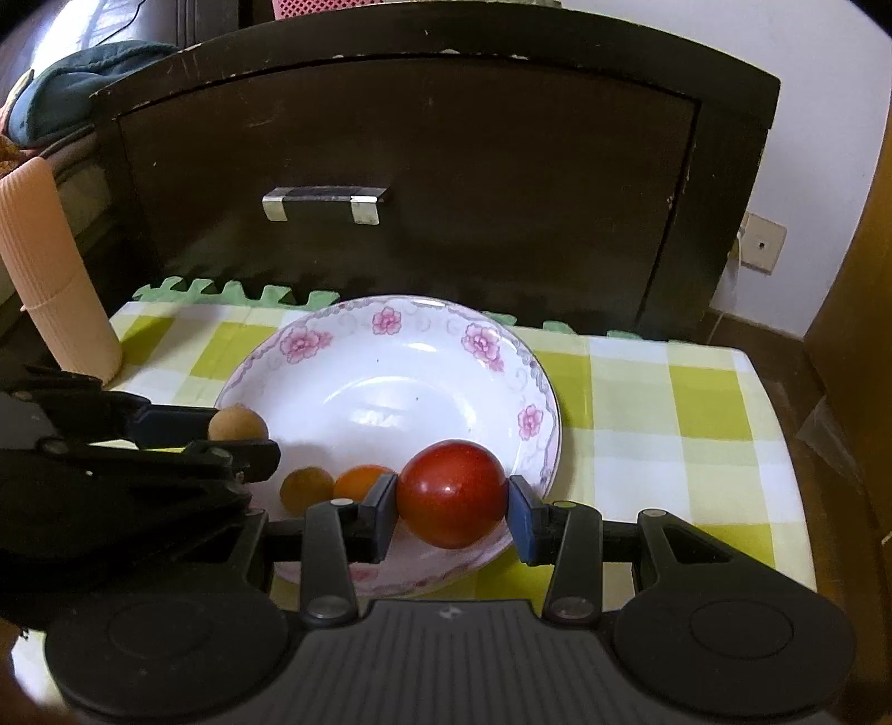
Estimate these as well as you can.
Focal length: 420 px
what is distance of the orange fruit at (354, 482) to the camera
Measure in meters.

0.174m

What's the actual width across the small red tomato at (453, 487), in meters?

0.036m

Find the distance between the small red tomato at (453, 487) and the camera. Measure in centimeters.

12.4cm

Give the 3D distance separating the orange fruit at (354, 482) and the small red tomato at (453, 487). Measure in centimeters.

6.6cm

